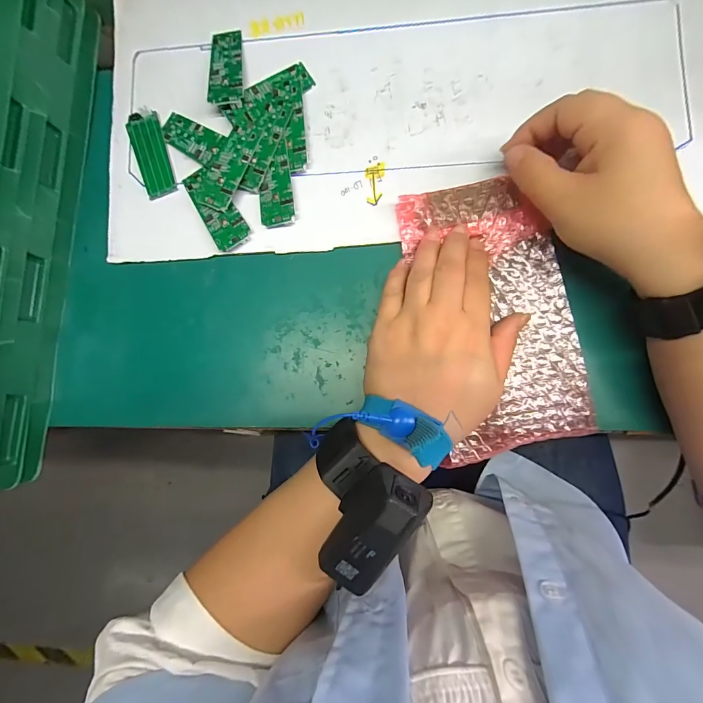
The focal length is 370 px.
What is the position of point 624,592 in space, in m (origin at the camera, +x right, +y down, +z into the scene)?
(0.139, 0.122, 0.187)

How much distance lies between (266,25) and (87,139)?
0.571 feet

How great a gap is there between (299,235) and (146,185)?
0.132 m

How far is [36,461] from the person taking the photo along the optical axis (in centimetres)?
28.0

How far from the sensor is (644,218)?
0.635ft

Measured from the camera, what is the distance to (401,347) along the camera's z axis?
22.9 cm

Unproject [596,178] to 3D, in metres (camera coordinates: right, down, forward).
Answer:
(0.135, -0.096, 0.203)

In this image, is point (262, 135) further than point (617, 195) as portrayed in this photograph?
Yes

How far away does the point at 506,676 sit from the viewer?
6.48 inches

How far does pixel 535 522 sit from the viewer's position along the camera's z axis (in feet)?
0.818

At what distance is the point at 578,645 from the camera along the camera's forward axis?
16.6 centimetres

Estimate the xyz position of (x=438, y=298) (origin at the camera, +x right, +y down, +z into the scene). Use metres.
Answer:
(0.055, -0.033, 0.232)

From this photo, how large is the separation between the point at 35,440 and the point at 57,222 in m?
0.169

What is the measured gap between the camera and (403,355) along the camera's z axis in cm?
22.7

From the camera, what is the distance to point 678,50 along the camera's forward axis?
26.7 cm

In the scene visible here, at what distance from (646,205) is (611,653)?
0.214 m

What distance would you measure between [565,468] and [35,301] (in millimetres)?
517

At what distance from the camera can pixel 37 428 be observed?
0.918 feet

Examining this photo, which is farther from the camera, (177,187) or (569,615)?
(177,187)

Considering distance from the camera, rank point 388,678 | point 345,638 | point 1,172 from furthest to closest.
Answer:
point 1,172 > point 345,638 > point 388,678

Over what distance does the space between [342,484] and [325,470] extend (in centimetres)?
1.4

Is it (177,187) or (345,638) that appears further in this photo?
(177,187)

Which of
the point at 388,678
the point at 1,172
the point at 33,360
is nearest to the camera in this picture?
the point at 388,678
